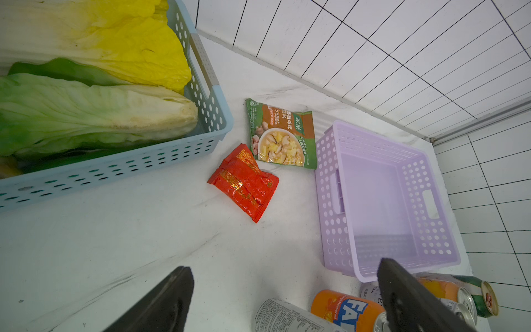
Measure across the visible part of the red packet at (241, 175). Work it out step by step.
Actual size ≈ 9.9 cm
Edges: (223, 160), (270, 200)
Apparent size = √((270 − 223)² + (200 − 160)²) = 62 px
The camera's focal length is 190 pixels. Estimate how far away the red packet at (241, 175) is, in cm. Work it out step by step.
Distance = focal length × actual size ÷ apparent size = 190 × 9.9 ÷ 62 = 30.3 cm
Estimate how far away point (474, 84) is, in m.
0.512
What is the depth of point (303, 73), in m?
0.479
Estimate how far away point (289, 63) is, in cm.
45.4
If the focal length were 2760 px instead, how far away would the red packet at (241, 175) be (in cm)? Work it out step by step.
Distance = focal length × actual size ÷ apparent size = 2760 × 9.9 ÷ 62 = 440.7 cm
